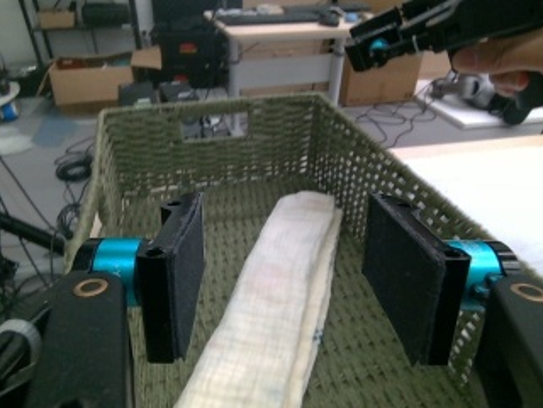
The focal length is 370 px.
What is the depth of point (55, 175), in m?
1.82
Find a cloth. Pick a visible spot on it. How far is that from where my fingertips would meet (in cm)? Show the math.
Where the fingertips would meet: pixel (281, 228), depth ~ 11.4 cm
Cloth: pixel (280, 288), depth ~ 31.4 cm
Forward = object depth - fingertip depth = 31.4 - 11.4 = 20.0 cm
Right of the fingertips ~ 1.7 cm
Down from the fingertips ~ 6.4 cm
Distance = sqrt(forward**2 + right**2 + down**2) = sqrt(20.0**2 + 1.7**2 + 6.4**2) = 21.1 cm
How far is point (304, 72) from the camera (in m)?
2.01
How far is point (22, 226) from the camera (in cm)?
114.4
